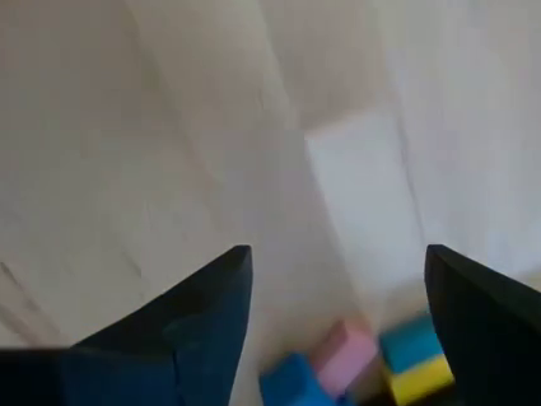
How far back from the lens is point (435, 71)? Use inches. 7.7 inches
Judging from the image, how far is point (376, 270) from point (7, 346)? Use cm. 19.2 centimeters
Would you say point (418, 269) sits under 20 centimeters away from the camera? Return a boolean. false
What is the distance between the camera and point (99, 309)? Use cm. 21.1 centimeters
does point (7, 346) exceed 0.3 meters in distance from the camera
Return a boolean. false
